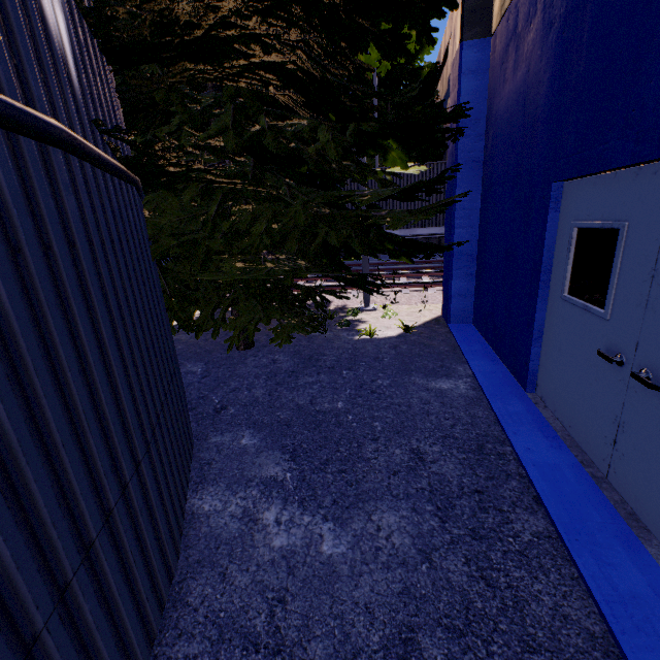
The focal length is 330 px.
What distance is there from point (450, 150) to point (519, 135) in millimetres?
2492

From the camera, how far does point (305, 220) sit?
138 inches

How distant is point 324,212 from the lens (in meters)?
4.54

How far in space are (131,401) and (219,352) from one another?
4.71 meters

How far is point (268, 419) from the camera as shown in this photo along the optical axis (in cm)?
417

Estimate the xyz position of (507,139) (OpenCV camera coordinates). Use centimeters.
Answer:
(259, -277, 480)

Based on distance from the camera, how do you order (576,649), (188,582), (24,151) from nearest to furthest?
1. (24,151)
2. (576,649)
3. (188,582)

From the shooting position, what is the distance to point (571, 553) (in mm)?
2252

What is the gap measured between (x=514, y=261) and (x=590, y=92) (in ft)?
6.96

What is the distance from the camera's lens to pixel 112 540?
1.67m

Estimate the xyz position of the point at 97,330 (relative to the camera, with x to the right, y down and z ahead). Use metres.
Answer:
(-1.22, 0.00, 1.74)

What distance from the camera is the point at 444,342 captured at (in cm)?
625

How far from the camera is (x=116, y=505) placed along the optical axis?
1.73 m

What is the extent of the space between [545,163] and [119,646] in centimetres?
524

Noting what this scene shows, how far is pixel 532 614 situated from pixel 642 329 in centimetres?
205

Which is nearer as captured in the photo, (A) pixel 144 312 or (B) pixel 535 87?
(A) pixel 144 312

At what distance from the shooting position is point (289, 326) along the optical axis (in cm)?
515

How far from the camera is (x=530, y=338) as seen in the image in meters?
4.09

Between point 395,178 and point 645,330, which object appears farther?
point 395,178

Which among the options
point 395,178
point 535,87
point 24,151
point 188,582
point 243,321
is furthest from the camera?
point 395,178

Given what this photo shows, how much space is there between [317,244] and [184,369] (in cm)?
359

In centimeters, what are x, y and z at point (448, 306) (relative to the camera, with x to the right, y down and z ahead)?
(254, -50, 710)

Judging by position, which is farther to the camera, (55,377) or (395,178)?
(395,178)
